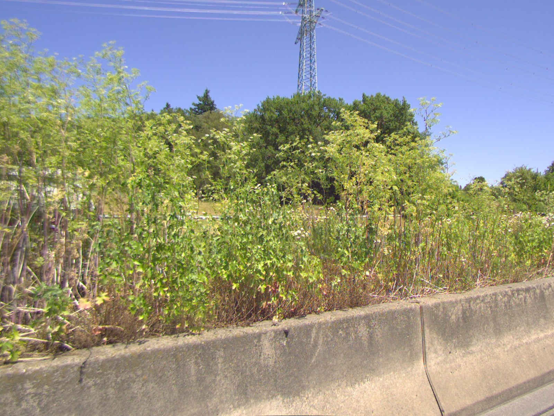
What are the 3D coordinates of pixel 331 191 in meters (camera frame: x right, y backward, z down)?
(0.50, -3.05, -0.15)

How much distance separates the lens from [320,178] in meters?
3.16

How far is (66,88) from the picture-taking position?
8.10 ft

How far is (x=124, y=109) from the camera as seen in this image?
2346 millimetres

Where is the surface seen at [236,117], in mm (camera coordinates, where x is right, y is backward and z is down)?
(-325, -2836, -718)

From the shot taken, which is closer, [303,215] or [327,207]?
[327,207]

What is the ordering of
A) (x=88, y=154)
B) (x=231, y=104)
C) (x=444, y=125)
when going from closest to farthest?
(x=88, y=154) < (x=231, y=104) < (x=444, y=125)

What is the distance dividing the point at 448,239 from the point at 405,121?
1.31 meters

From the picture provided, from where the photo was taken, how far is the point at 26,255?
2.55 metres

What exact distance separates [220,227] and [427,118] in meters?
2.38

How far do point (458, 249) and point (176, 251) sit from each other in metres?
2.84

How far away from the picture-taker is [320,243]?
3.11 metres

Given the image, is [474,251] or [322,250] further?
[474,251]

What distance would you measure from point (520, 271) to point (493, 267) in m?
0.43

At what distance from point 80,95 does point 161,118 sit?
0.56m

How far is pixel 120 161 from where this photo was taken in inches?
90.9

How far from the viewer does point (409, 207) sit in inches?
112

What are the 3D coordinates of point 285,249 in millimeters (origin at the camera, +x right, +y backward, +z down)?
(88, -3263, 383)

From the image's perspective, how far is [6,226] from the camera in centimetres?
218

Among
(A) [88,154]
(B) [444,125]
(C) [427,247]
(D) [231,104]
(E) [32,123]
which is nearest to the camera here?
(E) [32,123]

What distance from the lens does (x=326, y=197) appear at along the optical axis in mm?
3099

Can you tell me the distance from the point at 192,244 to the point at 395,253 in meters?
2.11

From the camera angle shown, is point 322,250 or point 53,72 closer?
point 53,72
